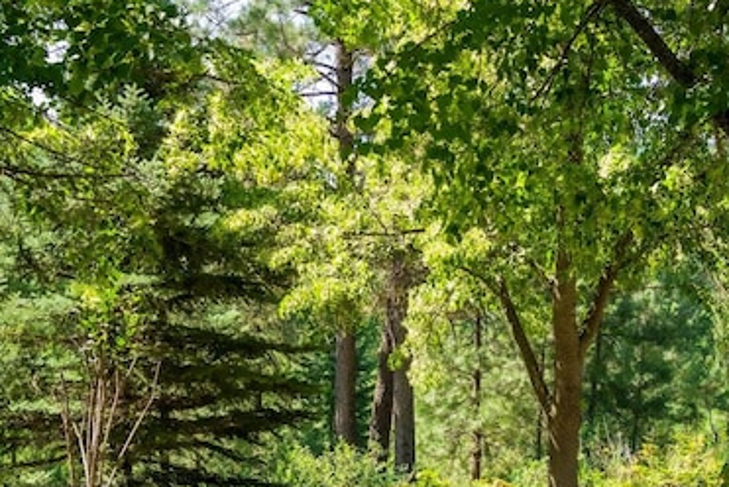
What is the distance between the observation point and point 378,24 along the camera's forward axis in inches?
302

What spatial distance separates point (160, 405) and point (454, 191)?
763 cm

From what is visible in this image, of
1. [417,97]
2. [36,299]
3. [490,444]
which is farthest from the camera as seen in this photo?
[490,444]

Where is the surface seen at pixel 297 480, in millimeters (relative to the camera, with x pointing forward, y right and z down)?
(16135, -1247, 4417)

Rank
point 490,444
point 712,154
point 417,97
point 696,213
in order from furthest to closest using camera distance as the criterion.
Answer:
point 490,444, point 696,213, point 712,154, point 417,97

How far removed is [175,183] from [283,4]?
20.6ft

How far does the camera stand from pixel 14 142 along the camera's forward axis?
7.96 m

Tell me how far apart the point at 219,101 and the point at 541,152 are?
279 centimetres

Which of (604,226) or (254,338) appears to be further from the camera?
(254,338)

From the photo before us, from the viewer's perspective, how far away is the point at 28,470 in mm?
12566

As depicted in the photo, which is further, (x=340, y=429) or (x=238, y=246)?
(x=340, y=429)

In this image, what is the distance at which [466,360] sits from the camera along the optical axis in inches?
1032

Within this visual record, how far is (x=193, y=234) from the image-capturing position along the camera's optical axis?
39.0 feet

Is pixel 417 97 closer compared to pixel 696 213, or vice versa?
pixel 417 97

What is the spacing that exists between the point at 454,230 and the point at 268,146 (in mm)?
2767

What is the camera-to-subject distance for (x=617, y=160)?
27.8 feet

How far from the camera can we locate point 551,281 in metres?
10.9

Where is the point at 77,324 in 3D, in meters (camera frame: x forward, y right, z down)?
(10.88, -3.59, 1.02)

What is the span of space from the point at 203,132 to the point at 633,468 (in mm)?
9559

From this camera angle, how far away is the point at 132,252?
957 centimetres

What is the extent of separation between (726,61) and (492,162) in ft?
6.02

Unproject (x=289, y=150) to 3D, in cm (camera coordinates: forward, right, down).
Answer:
(818, -69, -86)

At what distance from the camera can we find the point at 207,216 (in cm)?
1196
